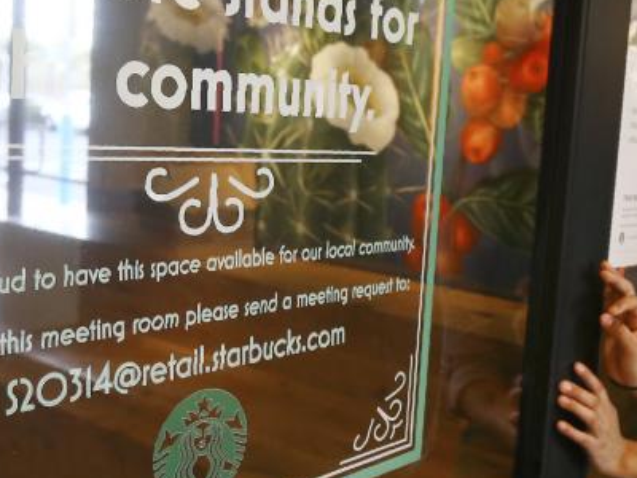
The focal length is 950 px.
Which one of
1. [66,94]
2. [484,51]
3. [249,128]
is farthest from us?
[484,51]

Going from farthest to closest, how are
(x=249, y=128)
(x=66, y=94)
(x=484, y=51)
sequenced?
(x=484, y=51) → (x=249, y=128) → (x=66, y=94)

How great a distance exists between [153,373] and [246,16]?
0.28 metres

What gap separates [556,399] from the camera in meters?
1.13

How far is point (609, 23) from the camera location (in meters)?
1.09

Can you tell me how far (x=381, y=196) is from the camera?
92 cm

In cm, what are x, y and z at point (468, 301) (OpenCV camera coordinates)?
(17, 7, 107)

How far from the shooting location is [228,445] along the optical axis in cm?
82

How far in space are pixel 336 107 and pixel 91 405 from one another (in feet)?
1.06

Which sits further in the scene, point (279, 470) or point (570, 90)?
point (570, 90)

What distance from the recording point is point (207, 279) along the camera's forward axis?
0.77 m

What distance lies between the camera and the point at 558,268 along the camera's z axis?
43.3 inches

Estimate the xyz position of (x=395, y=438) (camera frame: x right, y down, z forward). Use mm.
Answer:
(81, 207, 990)

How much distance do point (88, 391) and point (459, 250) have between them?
0.46 m

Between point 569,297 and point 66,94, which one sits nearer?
point 66,94

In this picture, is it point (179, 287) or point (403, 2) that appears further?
point (403, 2)

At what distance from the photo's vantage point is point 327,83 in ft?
2.76

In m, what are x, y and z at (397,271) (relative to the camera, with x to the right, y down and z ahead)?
(0.08, 0.03, 0.96)

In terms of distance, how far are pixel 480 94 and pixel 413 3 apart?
0.51 feet

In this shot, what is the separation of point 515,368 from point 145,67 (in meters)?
0.64

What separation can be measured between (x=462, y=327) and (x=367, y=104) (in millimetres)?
307

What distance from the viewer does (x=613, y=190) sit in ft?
3.84

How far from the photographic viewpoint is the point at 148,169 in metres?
0.72
